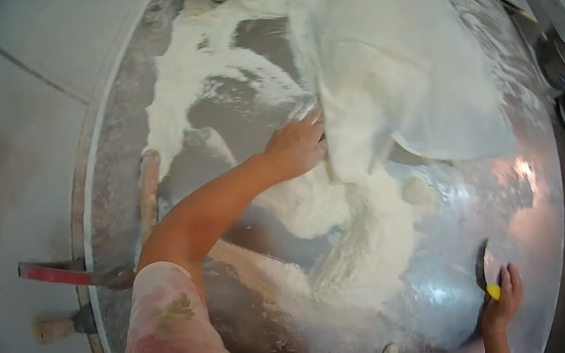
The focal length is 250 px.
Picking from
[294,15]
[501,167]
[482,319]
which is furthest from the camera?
[294,15]

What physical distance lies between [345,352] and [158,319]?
33.1cm

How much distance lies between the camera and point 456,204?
349mm

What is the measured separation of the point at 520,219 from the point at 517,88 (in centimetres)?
32.1

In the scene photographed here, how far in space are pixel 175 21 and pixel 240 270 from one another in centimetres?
63.4

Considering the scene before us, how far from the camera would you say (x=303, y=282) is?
37.1cm

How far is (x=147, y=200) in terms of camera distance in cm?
41.8

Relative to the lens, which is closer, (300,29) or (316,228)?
(316,228)

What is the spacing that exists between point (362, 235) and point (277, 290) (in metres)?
0.167

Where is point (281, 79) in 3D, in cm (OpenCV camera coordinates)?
(-0.6, -18.5, 44.5)

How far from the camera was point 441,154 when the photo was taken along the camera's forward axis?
0.358 m

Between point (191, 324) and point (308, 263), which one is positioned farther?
point (308, 263)

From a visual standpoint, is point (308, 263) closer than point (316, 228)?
No

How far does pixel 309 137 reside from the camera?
39.6 cm

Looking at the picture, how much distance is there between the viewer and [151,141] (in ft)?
1.552

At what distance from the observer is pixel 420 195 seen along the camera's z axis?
362 mm

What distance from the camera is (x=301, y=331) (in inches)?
14.29

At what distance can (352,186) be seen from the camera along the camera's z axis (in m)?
0.367

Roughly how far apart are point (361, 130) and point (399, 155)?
0.076 m

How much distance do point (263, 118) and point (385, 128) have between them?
0.217 metres

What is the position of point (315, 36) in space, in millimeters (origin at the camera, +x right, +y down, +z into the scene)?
(57, -280, 431)

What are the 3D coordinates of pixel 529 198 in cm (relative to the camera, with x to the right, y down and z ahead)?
(51.4, 4.5, 31.4)

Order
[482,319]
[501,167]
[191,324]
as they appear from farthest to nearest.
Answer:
[501,167]
[482,319]
[191,324]
